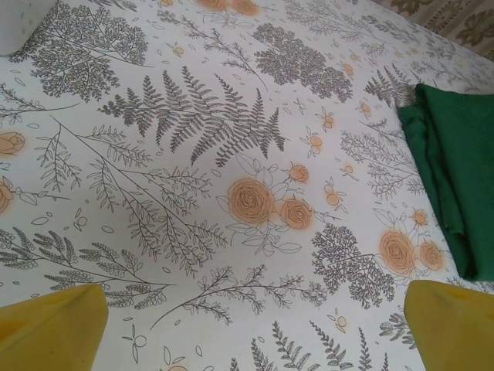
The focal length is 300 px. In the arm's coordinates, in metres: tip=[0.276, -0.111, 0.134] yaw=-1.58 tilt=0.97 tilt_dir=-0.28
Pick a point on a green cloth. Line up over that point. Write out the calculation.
Green cloth: at (448, 127)
Going straight down, the gripper lands at: (186, 318)
Error right in the image: about 0.275 m
Error up in the image: about 0.203 m
Image right, in the arm's axes = (cos(yaw), sin(yaw)) = (cos(-1.58), sin(-1.58)) = (-0.009, -1.000)
Image up, in the arm's axes = (-sin(yaw), cos(yaw)) = (1.000, -0.009)
Move = error right * image right + error up * image up = 0.275 * (-0.009, -1.000) + 0.203 * (1.000, -0.009) = (0.201, -0.277) m
Goal = tip + move = (0.276, -0.111) + (0.201, -0.277) = (0.477, -0.388) m
Length of the move = sqrt(0.201^2 + (-0.277)^2) = 0.342 m
Lined up before the move (within 0.02 m)? 0.342 >= 0.02, so no
